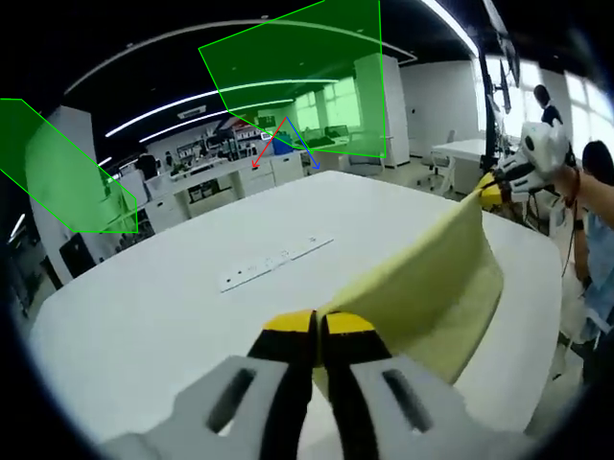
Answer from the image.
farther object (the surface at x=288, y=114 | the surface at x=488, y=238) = the surface at x=288, y=114
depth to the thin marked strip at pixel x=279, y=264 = 44.5 cm
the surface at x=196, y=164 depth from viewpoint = 451.3 cm
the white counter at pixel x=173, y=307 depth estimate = 34.0 cm
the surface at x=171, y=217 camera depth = 174.9 cm
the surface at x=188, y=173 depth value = 389.0 cm
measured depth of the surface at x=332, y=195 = 77.6 cm
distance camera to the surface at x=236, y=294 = 37.1 cm
